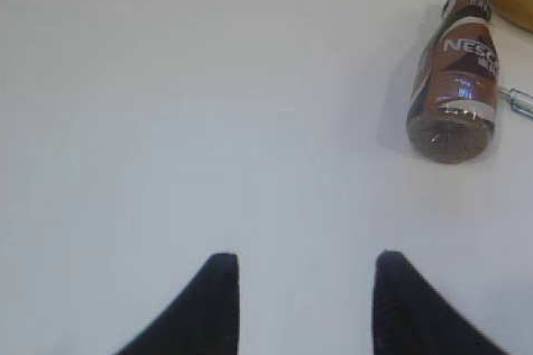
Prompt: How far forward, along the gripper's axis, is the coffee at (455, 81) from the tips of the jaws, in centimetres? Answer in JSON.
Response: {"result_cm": 26.0}

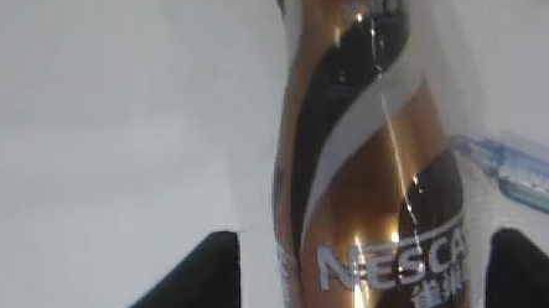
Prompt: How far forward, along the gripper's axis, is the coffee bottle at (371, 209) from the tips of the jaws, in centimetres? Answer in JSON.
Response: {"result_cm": 3.4}

